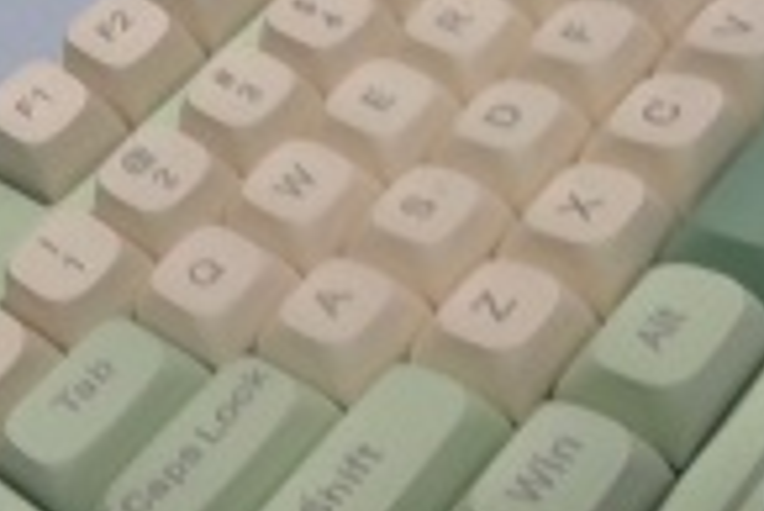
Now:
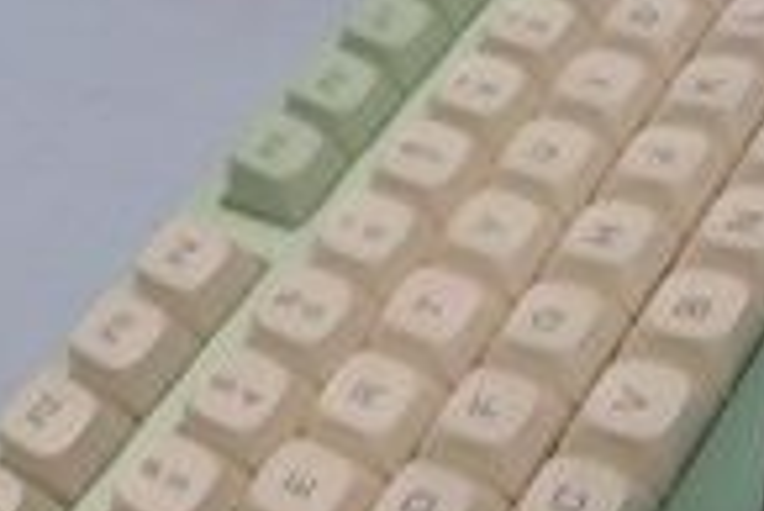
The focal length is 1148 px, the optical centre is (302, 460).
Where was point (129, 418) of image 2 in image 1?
[200, 49]
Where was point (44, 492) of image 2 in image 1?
[110, 107]
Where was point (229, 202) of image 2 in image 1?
out of view
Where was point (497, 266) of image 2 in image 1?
out of view
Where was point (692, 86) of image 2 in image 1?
out of view
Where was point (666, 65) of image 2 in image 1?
out of view
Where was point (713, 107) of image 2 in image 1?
out of view
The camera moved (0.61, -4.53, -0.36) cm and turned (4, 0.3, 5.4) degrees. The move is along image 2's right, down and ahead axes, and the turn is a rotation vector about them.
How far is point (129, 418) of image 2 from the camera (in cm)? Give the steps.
Match in image 1: (200, 49)
Lens distortion: small
Corrected for the turn = (200, 49) rotated by (-4, -0.3, -5.4) degrees = (163, 148)
Disparity in y = 148 - 418 = -270 px
Pixels from centre = 148 - 460 = -312 px
Depth = (focal length · move down - pixels from centre · move ahead) / disparity = (1148 · (-4.53) - (-312) · (-0.36)) / (-270) = (-5200.44 - 112.32) / (-270) = -5312.76 / (-270) = 19.7 cm
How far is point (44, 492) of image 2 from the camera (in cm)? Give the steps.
Match in image 1: (110, 107)
Lens distortion: small
Corrected for the turn = (110, 107) rotated by (-4, -0.3, -5.4) degrees = (79, 212)
Disparity in y = 212 - 492 = -280 px
Pixels from centre = 212 - 460 = -248 px
Depth = (focal length · move down - pixels from centre · move ahead) / disparity = (1148 · (-4.53) - (-248) · (-0.36)) / (-280) = (-5200.44 - 89.28) / (-280) = -5289.72 / (-280) = 18.9 cm
